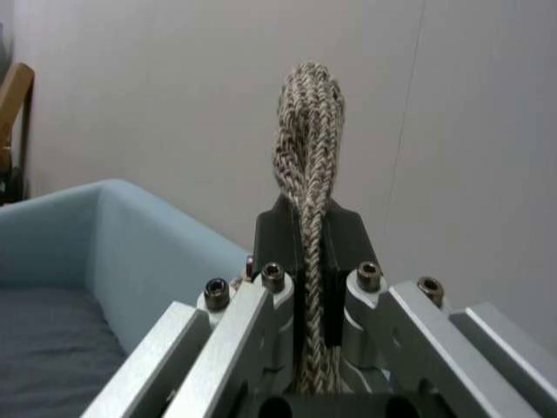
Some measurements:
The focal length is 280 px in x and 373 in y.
Given the point at (96, 265) and the point at (425, 135), the farther one from the lens is the point at (96, 265).
For the point at (547, 190) versus the point at (402, 77), the deeper object is the point at (402, 77).
distance from the point at (379, 217) to the point at (475, 64) is roughly 225 millimetres
